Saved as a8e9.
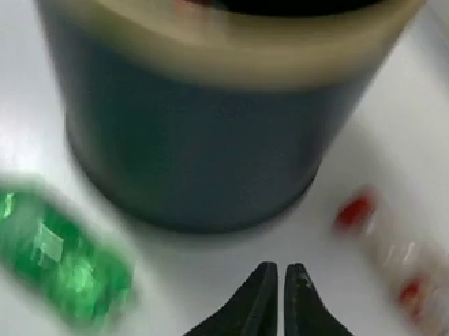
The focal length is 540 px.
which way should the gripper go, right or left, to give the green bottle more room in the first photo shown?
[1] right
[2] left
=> 1
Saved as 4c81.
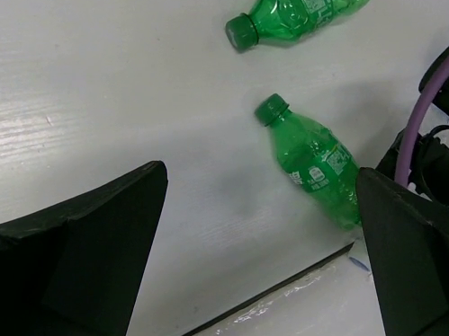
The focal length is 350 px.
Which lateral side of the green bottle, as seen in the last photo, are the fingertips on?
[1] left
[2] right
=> 1
